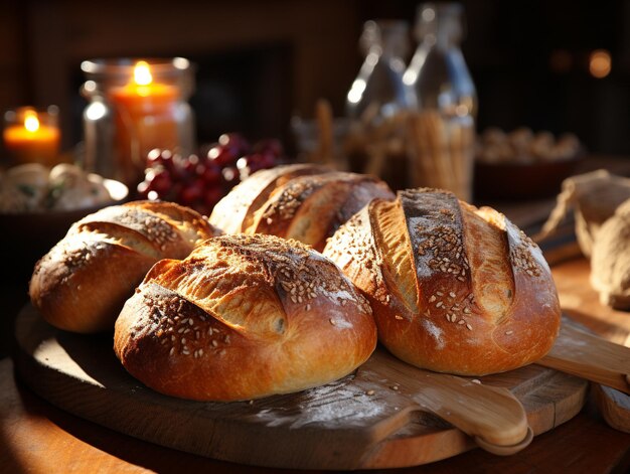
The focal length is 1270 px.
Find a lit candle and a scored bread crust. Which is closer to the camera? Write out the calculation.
Lit candle: at (143, 120), depth ≈ 122.2 cm
Scored bread crust: at (244, 321), depth ≈ 81.2 cm
Depths: 81.2 < 122.2
Closer: scored bread crust
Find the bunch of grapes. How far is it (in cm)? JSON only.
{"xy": [205, 171], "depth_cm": 108.7}
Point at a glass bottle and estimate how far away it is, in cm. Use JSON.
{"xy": [378, 103], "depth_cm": 133.8}
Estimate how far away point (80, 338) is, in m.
0.895
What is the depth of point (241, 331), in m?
0.806
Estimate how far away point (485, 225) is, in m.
0.893
